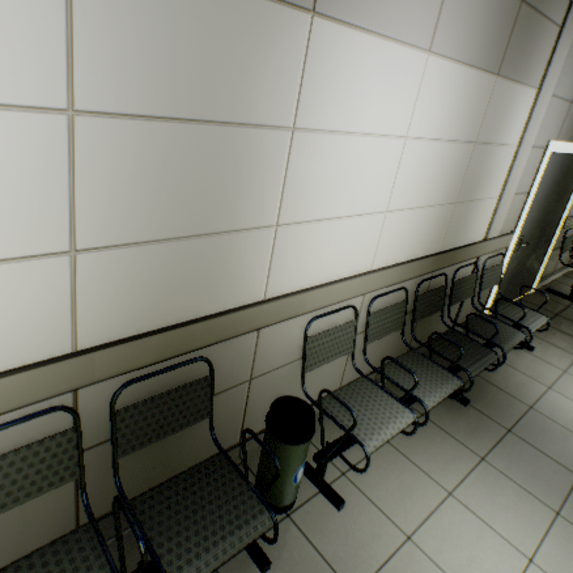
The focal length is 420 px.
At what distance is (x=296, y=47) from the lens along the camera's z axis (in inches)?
68.9

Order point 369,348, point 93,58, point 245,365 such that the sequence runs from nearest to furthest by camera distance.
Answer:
point 93,58, point 245,365, point 369,348

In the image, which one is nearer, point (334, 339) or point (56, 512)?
point (56, 512)

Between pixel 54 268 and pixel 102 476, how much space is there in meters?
1.18

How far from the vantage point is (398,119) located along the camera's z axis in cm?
247

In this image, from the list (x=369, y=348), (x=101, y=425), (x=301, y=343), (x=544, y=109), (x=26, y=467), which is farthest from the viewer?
(x=544, y=109)

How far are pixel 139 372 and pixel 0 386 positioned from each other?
1.92ft

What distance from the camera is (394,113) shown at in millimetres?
2415

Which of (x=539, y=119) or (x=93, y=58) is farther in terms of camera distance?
(x=539, y=119)

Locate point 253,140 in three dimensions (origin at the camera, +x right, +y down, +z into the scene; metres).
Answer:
(-0.15, -0.66, 1.82)

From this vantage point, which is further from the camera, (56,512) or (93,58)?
(56,512)

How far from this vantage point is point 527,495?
305cm

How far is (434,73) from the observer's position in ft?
8.25

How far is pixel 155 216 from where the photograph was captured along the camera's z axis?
167cm

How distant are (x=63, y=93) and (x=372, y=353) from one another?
3016 mm

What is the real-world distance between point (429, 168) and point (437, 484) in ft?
7.09

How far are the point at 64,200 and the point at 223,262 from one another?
0.80 meters

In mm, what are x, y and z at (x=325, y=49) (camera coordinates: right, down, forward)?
(179, -1116, 1859)

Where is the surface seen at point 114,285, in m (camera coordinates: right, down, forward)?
(-0.70, -0.01, 1.69)

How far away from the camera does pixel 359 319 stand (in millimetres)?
3226

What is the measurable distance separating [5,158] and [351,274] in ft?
6.94

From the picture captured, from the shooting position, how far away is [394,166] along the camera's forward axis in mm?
2658

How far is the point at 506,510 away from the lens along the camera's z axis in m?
2.90
